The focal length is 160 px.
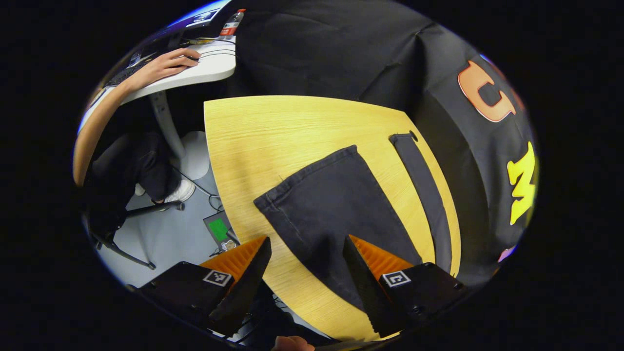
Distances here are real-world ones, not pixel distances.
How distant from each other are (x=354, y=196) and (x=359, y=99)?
721 millimetres

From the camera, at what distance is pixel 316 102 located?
0.943ft

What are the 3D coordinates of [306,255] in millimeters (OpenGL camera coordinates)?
(-4, -97, -154)

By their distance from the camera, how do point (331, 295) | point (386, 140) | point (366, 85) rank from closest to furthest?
1. point (331, 295)
2. point (386, 140)
3. point (366, 85)

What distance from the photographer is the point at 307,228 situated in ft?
0.55

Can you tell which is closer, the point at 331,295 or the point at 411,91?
the point at 331,295

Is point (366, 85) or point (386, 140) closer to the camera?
point (386, 140)

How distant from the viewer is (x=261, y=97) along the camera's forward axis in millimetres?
232

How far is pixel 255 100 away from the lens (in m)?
0.23

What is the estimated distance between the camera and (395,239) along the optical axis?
0.21 meters

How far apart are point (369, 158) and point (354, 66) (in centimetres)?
59.6

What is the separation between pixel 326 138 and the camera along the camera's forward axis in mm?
248

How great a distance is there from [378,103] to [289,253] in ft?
2.53

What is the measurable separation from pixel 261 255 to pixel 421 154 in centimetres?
50.7

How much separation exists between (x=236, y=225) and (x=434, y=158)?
0.68 meters

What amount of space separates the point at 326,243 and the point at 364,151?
0.20 meters

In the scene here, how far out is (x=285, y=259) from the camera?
0.14m

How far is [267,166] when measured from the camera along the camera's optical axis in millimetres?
184

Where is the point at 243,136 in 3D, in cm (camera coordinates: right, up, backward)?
(-8.9, 6.3, -18.7)

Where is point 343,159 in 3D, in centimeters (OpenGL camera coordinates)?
(5.2, 3.3, -23.6)

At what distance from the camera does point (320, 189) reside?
0.20 metres

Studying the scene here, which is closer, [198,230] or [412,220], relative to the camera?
[412,220]

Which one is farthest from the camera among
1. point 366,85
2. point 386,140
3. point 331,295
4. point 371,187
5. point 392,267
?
point 366,85
